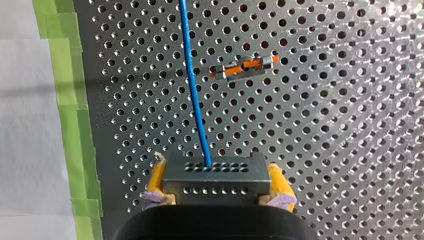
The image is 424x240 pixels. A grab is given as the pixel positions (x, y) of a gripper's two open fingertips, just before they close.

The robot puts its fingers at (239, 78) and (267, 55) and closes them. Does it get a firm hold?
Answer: No

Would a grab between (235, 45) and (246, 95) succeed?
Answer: Yes

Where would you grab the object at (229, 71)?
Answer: [[239, 45], [250, 93]]

